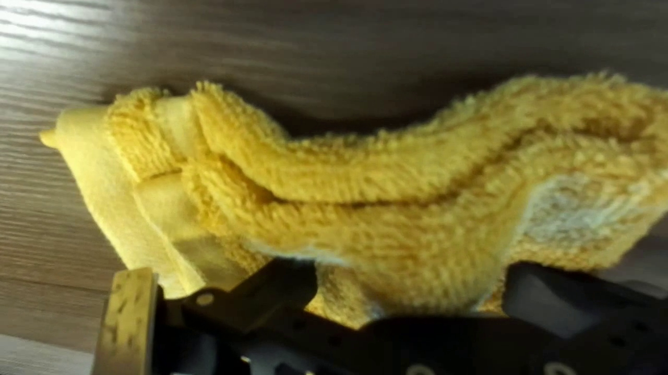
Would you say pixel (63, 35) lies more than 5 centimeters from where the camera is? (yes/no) Yes
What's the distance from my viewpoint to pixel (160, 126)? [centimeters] Roughly 11.5 centimeters from the viewpoint.
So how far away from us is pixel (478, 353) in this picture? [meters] Depth: 0.083 meters.
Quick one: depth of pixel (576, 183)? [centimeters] It's 9.6 centimeters away.
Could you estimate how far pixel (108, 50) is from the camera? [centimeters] Close to 11.2 centimeters.
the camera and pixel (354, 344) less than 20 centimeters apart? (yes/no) Yes
